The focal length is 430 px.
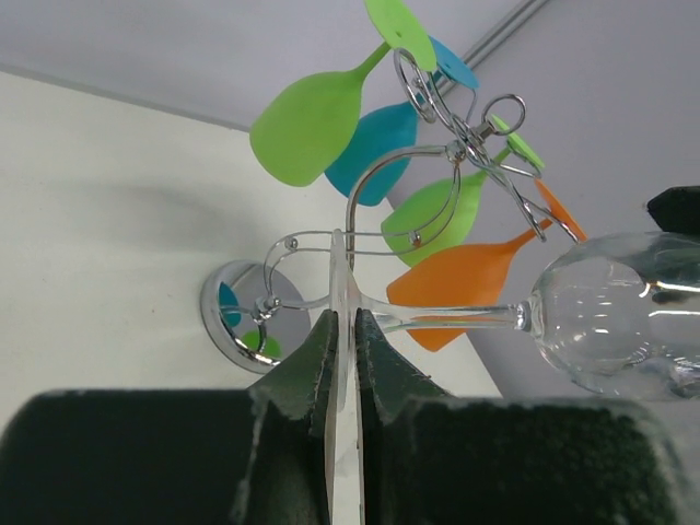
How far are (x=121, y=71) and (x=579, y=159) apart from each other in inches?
30.50

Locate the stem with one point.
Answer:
(459, 317)

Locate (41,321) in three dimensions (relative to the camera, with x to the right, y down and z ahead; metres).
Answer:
(-0.259, 0.045, 0.355)

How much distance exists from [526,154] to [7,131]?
0.516 metres

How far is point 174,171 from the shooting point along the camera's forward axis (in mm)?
560

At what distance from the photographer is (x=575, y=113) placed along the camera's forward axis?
2.632ft

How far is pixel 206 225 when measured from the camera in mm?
547

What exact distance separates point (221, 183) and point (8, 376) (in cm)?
36.5

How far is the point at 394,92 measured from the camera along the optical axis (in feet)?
2.945

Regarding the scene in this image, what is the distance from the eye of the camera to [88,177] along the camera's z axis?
1.519ft

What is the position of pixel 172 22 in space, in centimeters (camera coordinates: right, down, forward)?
(-22.5, -30.9, 53.5)

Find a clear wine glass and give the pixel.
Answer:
[618,317]

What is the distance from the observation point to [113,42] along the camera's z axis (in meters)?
0.521

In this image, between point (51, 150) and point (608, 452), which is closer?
point (608, 452)

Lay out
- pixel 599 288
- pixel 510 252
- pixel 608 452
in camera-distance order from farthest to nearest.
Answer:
pixel 510 252, pixel 599 288, pixel 608 452

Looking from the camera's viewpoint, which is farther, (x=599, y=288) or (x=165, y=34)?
(x=165, y=34)

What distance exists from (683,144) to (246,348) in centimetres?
77.3

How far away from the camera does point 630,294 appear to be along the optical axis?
17.3 centimetres

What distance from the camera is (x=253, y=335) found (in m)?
0.483
